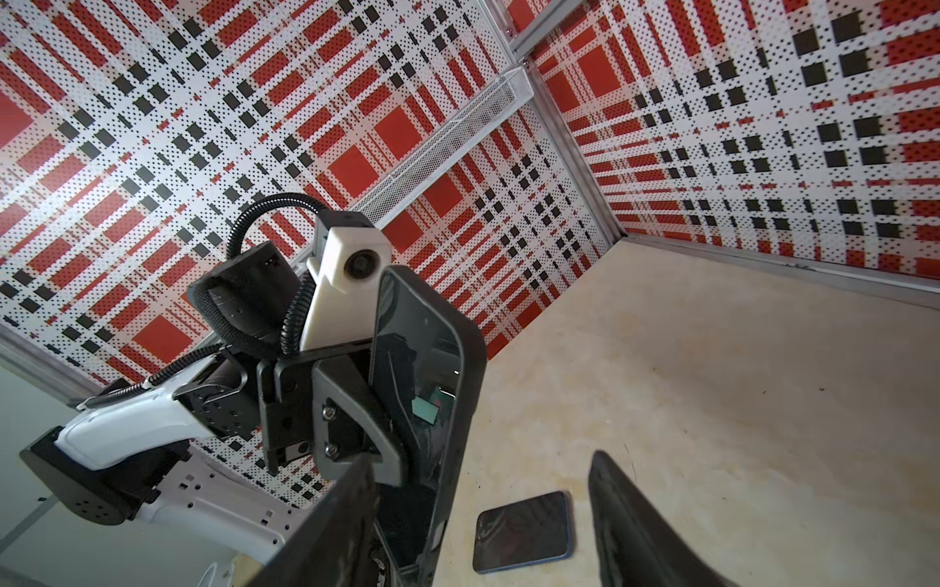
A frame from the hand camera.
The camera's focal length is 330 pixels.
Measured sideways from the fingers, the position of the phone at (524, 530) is 7cm to the right.
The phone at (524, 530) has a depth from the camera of 43cm.
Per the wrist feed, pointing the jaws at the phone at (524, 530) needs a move down.
